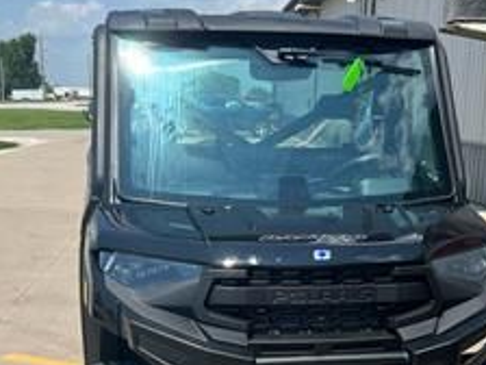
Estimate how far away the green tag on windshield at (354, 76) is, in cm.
353.5
